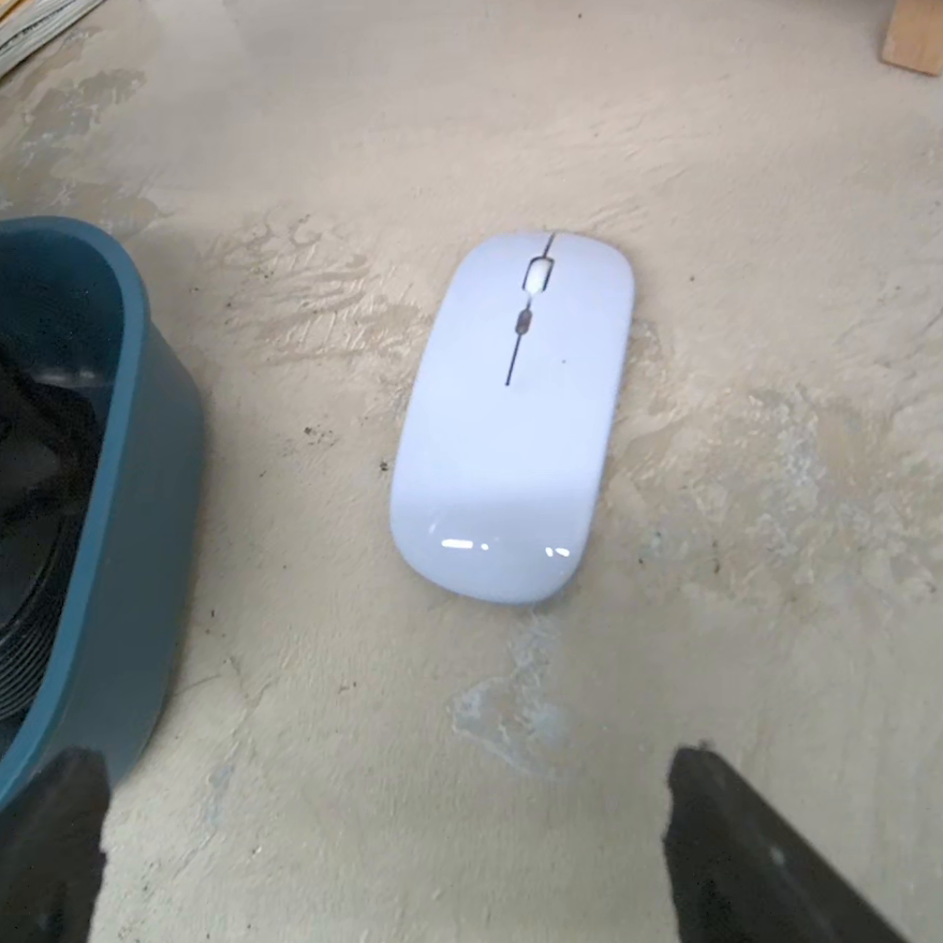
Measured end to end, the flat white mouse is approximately 4.3in.
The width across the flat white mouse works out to 2.2in.
